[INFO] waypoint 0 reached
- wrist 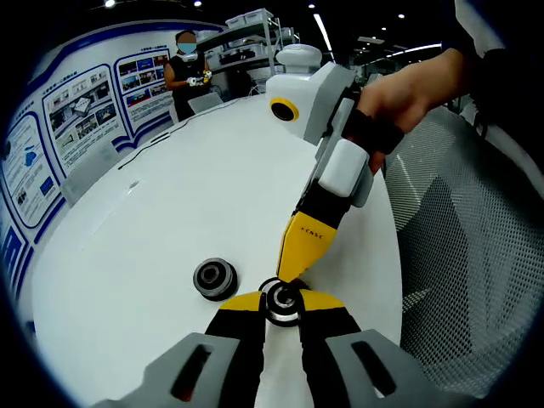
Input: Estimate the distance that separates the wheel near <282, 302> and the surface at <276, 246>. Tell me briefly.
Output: Just about 7.3 cm.
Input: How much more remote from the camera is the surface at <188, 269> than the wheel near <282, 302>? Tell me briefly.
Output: Something like 5.2 cm.
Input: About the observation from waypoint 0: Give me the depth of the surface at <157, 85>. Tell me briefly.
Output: Depth: 159.0 cm.
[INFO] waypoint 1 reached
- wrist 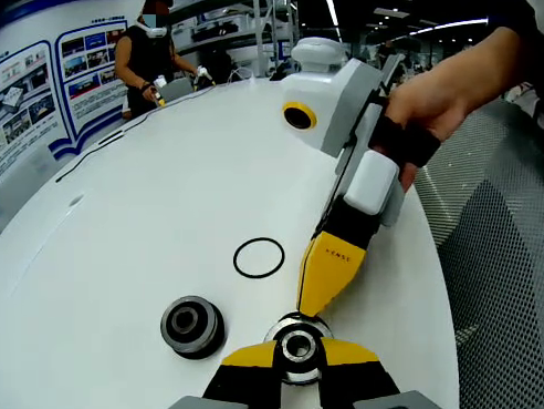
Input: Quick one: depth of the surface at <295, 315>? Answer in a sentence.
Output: I'd estimate 13.1 cm.
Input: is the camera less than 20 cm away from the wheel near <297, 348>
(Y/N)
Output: Y
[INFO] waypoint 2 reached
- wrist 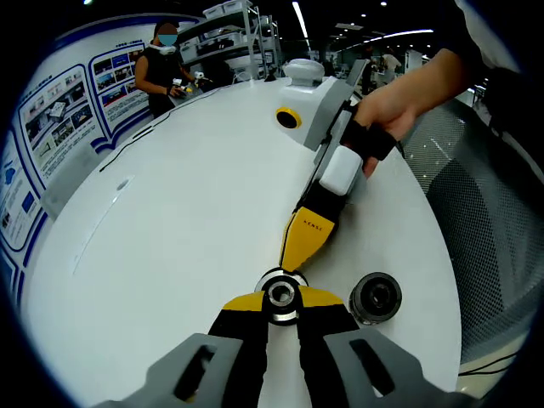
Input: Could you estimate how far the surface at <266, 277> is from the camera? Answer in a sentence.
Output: That's 13.0 cm.
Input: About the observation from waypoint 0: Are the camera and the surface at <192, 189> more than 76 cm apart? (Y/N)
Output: N
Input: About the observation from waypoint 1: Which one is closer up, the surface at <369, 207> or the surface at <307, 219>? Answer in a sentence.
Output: The surface at <369, 207> is nearer the lens.
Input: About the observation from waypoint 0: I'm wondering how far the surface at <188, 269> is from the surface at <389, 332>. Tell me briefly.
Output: Around 21.7 cm.
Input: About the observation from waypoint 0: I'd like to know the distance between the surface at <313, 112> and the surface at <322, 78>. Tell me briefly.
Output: Looks like 3.0 cm.
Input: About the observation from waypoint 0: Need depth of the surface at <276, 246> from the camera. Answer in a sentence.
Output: That's 19.5 cm.
